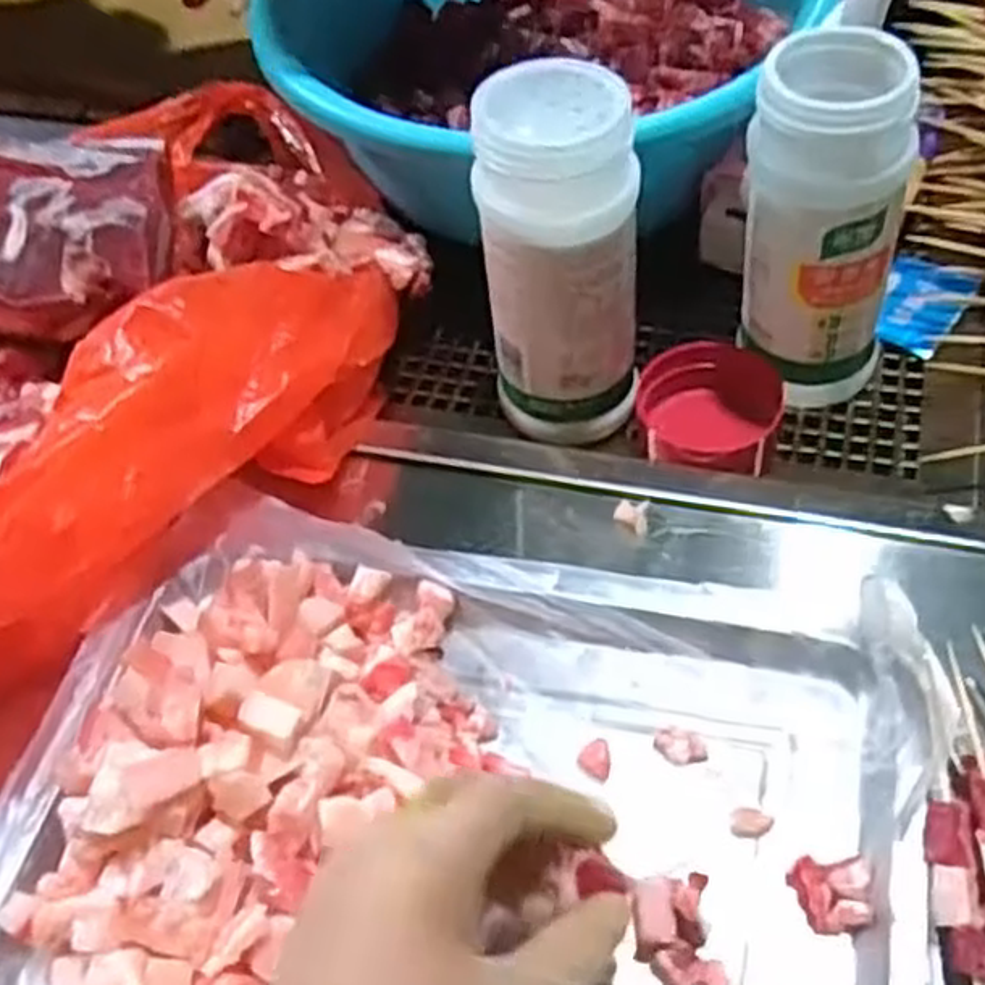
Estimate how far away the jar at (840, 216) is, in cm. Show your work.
Opposite edges: (833, 26), (821, 408)
True span ≈ 16.0 cm
Span in pixels = √((833 − 821)² + (408 − 26)²) = 382 px
Focal length ≈ 1080 px
Depth = focal length × true span ÷ span in pixels = 1080 × 16.0 ÷ 382 = 45.2 cm
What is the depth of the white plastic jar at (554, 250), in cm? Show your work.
Opposite edges: (554, 57), (554, 443)
True span ≈ 16.1 cm
Span in pixels = 443 − 57 = 386 px
Depth = focal length × true span ÷ span in pixels = 1080 × 16.1 ÷ 386 = 45.0 cm
